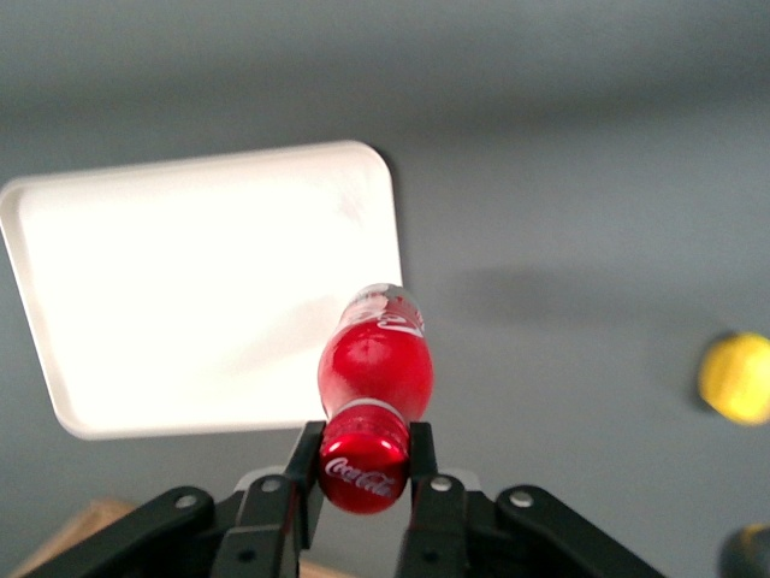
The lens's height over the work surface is 43.6 cm.
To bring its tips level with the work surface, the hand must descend 29.8 cm.
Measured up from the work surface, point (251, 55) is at 0.0 cm.
